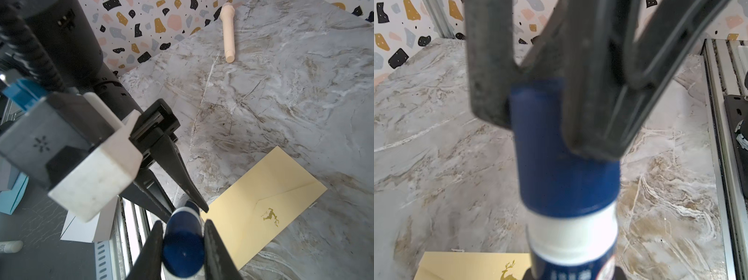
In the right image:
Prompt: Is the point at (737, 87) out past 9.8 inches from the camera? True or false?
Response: True.

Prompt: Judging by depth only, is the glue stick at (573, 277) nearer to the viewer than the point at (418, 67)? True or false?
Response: True.

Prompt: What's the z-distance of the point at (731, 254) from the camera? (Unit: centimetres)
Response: 26.4 centimetres.

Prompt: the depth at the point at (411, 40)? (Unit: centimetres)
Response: 68.4 centimetres.

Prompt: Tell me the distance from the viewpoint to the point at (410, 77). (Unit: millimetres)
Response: 600 millimetres.

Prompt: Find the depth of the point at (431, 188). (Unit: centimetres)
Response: 37.7 centimetres.

